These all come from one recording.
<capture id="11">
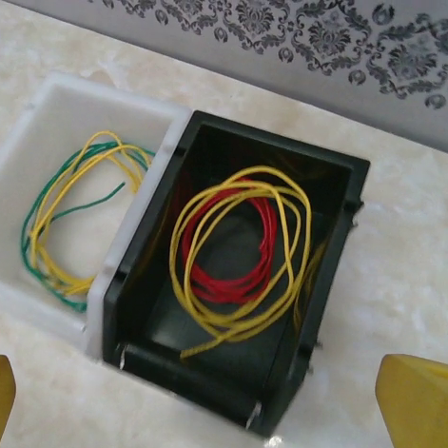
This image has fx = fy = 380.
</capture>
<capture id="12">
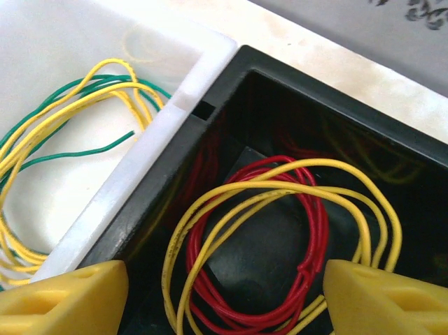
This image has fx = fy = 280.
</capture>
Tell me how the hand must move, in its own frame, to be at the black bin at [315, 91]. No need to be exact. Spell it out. right: thirty-five millimetres, up: fifty-four millimetres and forward: forty millimetres
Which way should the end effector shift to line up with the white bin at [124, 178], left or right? left
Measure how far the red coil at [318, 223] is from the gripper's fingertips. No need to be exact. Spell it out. seventy-four millimetres
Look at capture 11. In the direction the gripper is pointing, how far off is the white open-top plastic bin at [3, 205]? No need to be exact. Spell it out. one hundred eighty-five millimetres
